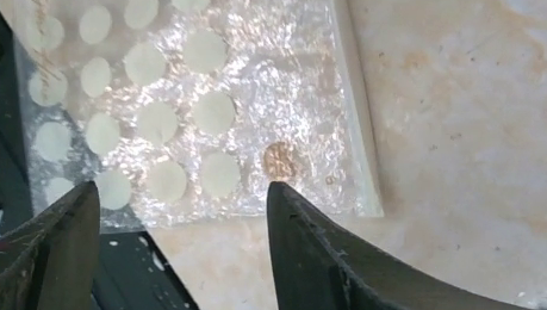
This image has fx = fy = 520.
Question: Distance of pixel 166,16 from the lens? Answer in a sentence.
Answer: That's 35.7 cm.

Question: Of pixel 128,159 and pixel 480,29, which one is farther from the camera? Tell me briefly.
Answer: Pixel 128,159, by depth.

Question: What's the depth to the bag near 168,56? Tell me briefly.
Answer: Roughly 35.8 cm.

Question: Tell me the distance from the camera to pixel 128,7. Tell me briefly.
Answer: Looks like 36.7 cm.

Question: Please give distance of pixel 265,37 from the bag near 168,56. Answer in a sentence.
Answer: That's roughly 7.3 cm.

